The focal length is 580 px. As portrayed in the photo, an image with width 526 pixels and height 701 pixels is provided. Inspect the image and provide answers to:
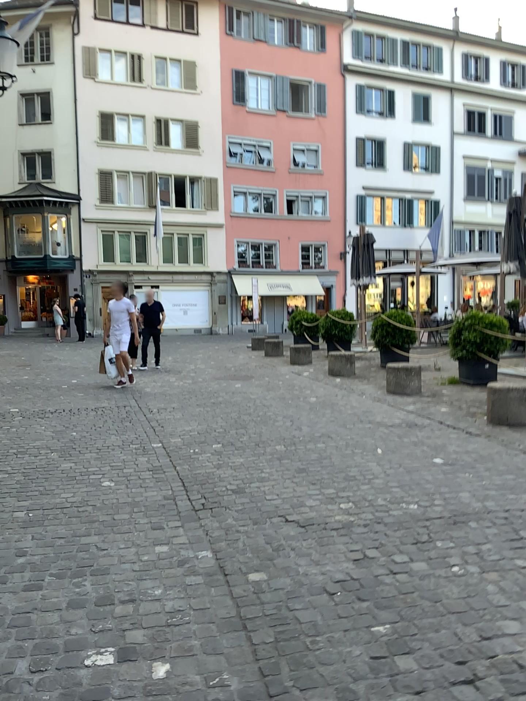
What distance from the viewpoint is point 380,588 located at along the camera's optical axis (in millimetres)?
2688

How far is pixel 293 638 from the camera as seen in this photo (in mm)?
2342

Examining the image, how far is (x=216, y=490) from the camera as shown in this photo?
13.7ft

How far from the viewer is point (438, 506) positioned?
3.73m

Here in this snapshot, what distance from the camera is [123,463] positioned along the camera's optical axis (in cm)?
488

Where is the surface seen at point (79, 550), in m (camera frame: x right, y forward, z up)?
(-0.98, 3.14, -1.12)

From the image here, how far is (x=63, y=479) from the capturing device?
14.5 ft

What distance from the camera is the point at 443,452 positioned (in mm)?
4957

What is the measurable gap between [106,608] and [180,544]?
28.3 inches

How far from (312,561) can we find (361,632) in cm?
67

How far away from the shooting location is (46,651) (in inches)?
88.3

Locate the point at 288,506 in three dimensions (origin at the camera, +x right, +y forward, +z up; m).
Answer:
(0.17, 3.81, -1.07)

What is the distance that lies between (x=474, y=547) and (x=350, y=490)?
3.62ft

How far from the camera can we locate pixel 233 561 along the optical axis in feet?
9.94

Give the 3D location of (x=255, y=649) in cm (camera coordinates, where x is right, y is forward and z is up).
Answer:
(-3, 228, -120)
